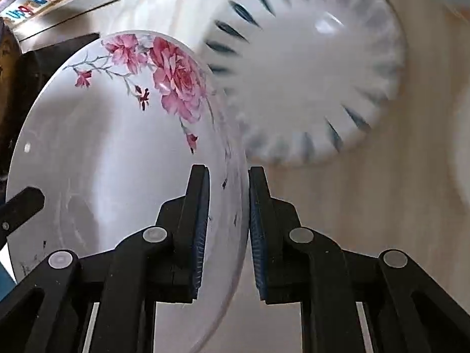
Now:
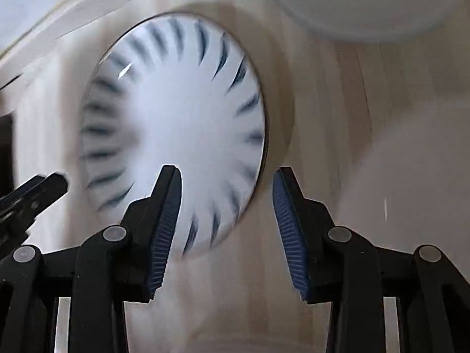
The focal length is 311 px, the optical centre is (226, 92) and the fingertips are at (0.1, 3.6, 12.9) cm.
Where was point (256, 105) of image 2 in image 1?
[388, 43]
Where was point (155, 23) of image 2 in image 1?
out of view
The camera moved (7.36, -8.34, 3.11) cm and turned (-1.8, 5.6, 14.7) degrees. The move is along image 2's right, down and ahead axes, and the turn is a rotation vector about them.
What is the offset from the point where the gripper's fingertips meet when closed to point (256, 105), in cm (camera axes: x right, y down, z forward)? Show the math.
Same point in image 1: (388, 43)
Lens distortion: too large to triangulate
Depth by eye ≈ 20.6 cm
Right of the camera = (x − centre x) × depth / focal length = (256 − 226) × 20.6 / 311 = 2.0 cm
Down from the camera = (y − centre y) × depth / focal length = (105 − 92) × 20.6 / 311 = 0.9 cm
Offset = (right, down, depth) − fingertips = (2.0, 0.9, 20.6) − (0.1, 3.6, 12.9) = (1.9, -2.7, 7.7) cm
Would closing now pinch that exact spot? no
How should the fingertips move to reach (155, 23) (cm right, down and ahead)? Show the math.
Same point in image 1: out of view, so can't triangulate
Depth by eye ≈ 24.8 cm
Right of the camera ≈ -5.9 cm
Down from the camera ≈ -5.7 cm
Offset = (right, down, depth) − fingertips = (-5.9, -5.7, 24.8) − (0.1, 3.6, 12.9) = (-6.0, -9.3, 11.9) cm
Would closing now pinch that exact spot? no
